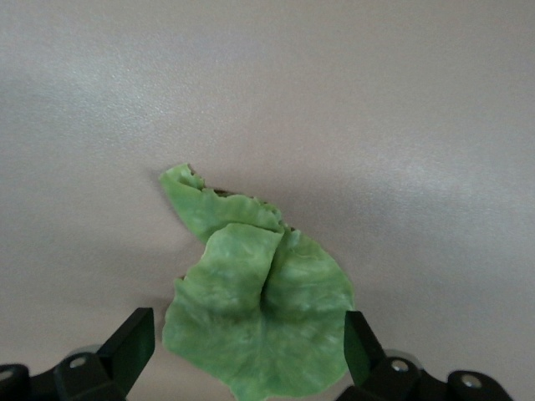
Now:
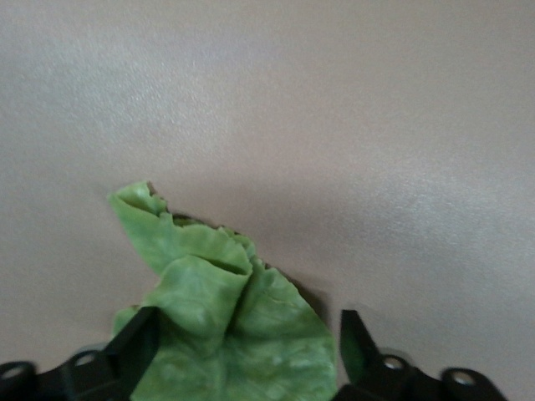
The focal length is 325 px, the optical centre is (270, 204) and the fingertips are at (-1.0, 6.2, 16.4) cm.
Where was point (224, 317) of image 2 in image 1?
[263, 272]
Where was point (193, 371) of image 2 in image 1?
[238, 320]
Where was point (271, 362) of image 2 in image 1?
[300, 309]
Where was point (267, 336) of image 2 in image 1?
[297, 285]
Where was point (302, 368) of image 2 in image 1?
[326, 311]
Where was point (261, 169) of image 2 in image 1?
[279, 146]
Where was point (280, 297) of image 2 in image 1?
[305, 253]
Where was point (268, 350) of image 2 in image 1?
[298, 299]
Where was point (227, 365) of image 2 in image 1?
[265, 314]
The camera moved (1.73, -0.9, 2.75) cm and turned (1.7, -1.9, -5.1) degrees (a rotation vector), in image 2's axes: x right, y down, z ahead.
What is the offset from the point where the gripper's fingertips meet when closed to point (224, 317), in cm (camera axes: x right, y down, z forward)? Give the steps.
Same point in image 1: (263, 272)
Lens distortion: small
Without the rotation = (263, 272) rotated by (-1.7, 1.9, 5.1) degrees = (267, 282)
Shift in x = 267 − 224 = 43 px
Pixels from centre = 267 − 270 = -3 px
Depth = (focal length × move right − pixels from centre × move ahead) / shift = (325 × 1.73 − (-3) × 2.75) / 43 = (562.25 − (-8.25)) / 43 = 570.5 / 43 = 13.3 cm
Right of the camera = (x − centre x) × depth / focal length = (224 − 270) × 13.3 / 325 = -1.9 cm
Down from the camera = (y − centre y) × depth / focal length = (317 − 204) × 13.3 / 325 = 4.6 cm
From the fingertips = (right, down, depth) − fingertips = (-1.9, 4.6, 13.3) − (-1.0, 6.2, 16.4) = (-0.9, -1.6, -3.1) cm
Is that point where the fingertips would close? no
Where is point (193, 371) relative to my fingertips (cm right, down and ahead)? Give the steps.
Same point in image 1: (238, 320)
Lens distortion: small
Without the rotation = (238, 320) rotated by (-1.7, 1.9, 5.1) degrees = (238, 328)
Shift in x = 238 − 193 = 45 px
Pixels from centre = 238 − 270 = -32 px
Depth = (focal length × move right − pixels from centre × move ahead) / shift = (325 × 1.73 − (-32) × 2.75) / 45 = (562.25 − (-88)) / 45 = 650.25 / 45 = 14.4 cm
Right of the camera = (x − centre x) × depth / focal length = (193 − 270) × 14.4 / 325 = -3.4 cm
Down from the camera = (y − centre y) × depth / focal length = (371 − 204) × 14.4 / 325 = 7.4 cm
From the fingertips = (right, down, depth) − fingertips = (-3.4, 7.4, 14.4) − (-1.0, 6.2, 16.4) = (-2.4, 1.2, -2.0) cm
Is that point where the fingertips would close? maybe
